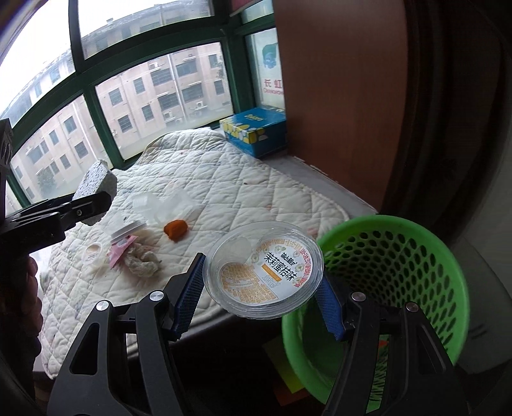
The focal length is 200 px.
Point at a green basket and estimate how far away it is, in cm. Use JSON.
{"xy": [399, 256], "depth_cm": 26.1}
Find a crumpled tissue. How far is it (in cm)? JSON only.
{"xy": [142, 261], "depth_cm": 28.7}
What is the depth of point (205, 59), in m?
0.649
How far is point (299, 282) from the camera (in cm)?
9.5
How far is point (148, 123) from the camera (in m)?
0.689
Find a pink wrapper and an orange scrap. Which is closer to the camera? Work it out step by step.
Pink wrapper: pixel (117, 252), depth ≈ 27.4 cm
Orange scrap: pixel (175, 229), depth ≈ 35.2 cm
Comparison: 27.4 < 35.2
Closer to the camera: pink wrapper
